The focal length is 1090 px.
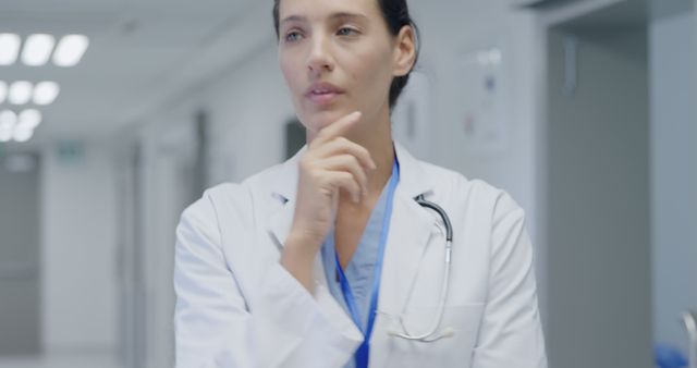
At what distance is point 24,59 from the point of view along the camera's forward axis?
7176 mm

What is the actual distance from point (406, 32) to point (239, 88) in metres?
6.22

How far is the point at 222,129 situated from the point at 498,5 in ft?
14.4

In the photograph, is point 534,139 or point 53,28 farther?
point 53,28

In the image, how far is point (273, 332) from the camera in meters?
1.20

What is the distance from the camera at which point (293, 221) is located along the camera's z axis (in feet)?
4.02

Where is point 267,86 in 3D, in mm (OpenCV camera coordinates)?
(-500, -601, 6730)

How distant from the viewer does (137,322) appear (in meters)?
10.7

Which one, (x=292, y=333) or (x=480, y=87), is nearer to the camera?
(x=292, y=333)

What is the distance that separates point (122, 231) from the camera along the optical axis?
42.0 feet

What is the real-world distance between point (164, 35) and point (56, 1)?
122 centimetres

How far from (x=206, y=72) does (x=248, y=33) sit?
70.0 inches

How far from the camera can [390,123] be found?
139 centimetres

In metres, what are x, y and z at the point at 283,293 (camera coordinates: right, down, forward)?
(-0.07, 0.12, 1.20)

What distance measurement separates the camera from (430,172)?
4.66 feet

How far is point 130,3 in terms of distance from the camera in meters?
5.47

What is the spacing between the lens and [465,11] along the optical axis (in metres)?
4.01

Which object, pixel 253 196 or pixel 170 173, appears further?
pixel 170 173

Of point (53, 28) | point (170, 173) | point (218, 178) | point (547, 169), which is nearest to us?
point (547, 169)

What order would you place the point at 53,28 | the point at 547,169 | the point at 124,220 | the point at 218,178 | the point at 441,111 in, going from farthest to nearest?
the point at 124,220 → the point at 218,178 → the point at 53,28 → the point at 441,111 → the point at 547,169

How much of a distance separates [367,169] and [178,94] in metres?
8.17

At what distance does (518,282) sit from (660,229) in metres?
4.12

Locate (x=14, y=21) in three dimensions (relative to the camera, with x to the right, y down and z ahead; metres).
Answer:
(-1.78, -0.87, 5.82)
